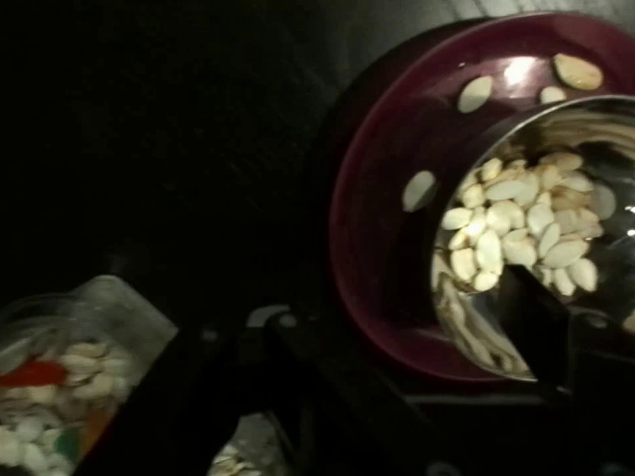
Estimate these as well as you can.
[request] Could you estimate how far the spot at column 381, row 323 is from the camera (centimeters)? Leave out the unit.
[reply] 24.8
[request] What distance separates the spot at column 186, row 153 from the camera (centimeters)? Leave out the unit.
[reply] 22.0
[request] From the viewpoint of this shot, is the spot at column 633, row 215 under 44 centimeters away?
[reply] Yes.
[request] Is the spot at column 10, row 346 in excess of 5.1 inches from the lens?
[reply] Yes.
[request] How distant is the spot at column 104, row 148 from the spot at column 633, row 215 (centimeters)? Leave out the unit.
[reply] 23.5
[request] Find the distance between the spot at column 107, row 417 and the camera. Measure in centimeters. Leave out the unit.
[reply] 23.7
